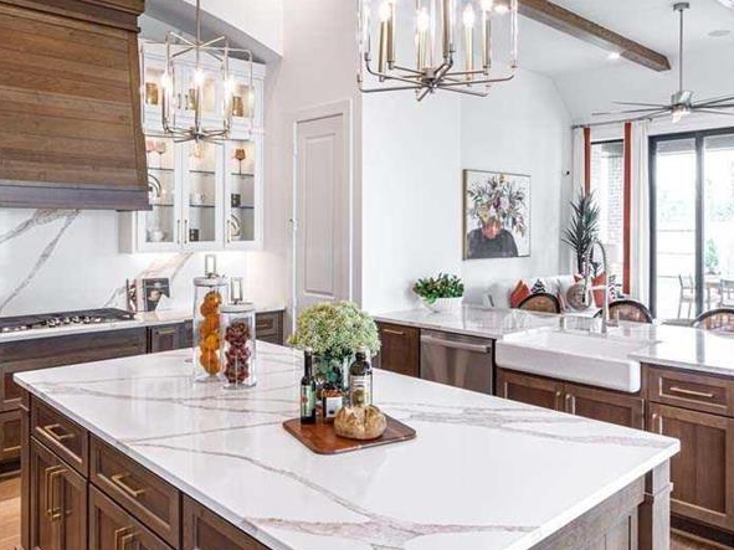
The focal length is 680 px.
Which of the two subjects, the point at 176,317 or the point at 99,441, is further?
the point at 176,317

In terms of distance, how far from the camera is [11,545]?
10.2ft

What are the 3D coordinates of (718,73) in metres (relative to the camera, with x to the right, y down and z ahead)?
(4.25, -2.41, 8.30)

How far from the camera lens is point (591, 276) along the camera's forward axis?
8.80 metres

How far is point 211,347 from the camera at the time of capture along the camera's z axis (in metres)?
2.54

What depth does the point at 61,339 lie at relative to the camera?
4061 mm

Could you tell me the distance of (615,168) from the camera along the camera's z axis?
31.7ft

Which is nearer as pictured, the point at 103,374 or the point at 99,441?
the point at 99,441

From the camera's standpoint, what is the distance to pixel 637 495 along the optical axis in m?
1.73

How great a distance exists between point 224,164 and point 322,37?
1.15 meters

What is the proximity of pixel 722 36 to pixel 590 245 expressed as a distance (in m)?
2.94

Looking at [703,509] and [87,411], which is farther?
[703,509]

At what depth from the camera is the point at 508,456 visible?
1.75m

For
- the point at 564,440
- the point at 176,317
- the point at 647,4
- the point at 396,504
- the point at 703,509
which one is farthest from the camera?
the point at 647,4

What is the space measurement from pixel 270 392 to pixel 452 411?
669 mm

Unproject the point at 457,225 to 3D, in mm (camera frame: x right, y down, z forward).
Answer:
(690, -368, 5189)

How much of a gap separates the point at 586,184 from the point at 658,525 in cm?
846

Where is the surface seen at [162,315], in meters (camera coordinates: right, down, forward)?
(-1.39, 0.29, 4.65)

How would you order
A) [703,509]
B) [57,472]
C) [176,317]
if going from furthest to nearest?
[176,317]
[703,509]
[57,472]

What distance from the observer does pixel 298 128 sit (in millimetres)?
5015

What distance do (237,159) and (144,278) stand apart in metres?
1.13

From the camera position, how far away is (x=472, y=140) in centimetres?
828

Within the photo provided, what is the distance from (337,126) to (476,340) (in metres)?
1.80
